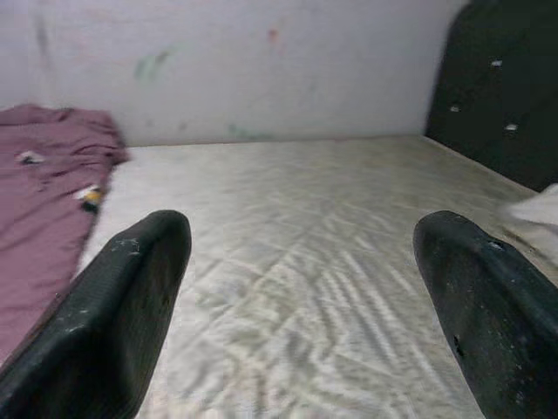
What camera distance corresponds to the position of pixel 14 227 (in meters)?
0.728

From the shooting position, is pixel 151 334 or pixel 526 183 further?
pixel 526 183

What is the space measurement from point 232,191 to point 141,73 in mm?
540

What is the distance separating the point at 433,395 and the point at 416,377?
0.030 m

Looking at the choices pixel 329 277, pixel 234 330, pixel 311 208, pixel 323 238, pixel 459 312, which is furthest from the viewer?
pixel 311 208

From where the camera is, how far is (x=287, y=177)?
105.5cm

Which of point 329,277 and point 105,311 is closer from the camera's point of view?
point 105,311

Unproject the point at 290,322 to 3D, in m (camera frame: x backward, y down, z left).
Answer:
(-0.573, 0.185, -0.015)

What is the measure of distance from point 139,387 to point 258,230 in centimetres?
72.9

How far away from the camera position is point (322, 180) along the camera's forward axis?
1048 millimetres

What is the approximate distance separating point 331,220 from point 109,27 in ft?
2.913

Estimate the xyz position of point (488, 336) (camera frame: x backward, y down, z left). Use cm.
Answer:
(-6.9, 2.5, -4.1)

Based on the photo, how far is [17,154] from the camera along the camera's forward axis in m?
0.954

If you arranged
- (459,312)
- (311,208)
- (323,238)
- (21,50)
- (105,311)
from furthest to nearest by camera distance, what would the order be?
(21,50)
(311,208)
(323,238)
(459,312)
(105,311)

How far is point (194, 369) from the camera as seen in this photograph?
49.3 cm

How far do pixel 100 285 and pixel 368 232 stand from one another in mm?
788

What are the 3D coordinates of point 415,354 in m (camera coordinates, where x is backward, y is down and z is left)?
(-0.527, 0.220, -0.201)

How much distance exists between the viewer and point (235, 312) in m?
0.586

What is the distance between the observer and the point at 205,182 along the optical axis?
3.280 ft

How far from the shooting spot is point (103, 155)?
102.4 cm

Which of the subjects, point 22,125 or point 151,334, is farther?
point 22,125

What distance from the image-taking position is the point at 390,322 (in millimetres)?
582

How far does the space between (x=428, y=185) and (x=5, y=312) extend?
103.2 cm
